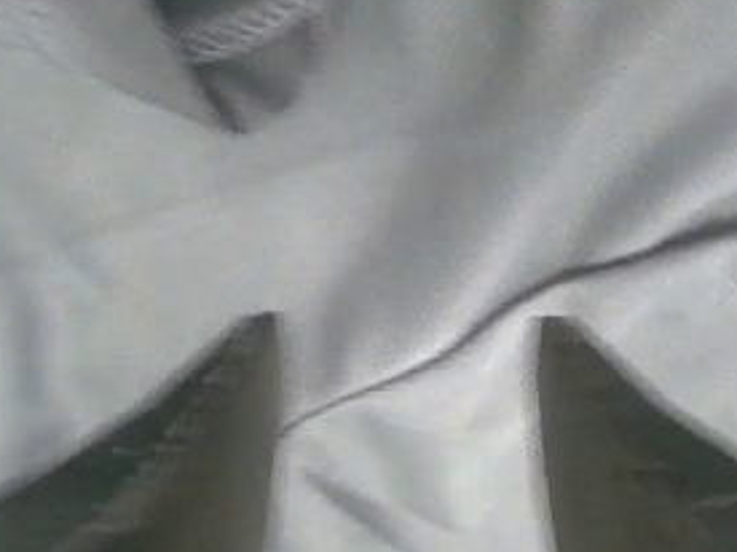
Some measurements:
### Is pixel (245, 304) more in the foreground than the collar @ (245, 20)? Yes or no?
No

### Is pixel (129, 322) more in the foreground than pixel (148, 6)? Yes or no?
No

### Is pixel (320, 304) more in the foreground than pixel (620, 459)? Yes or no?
No

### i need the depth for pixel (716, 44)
0.194 m

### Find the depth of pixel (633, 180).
0.208 m

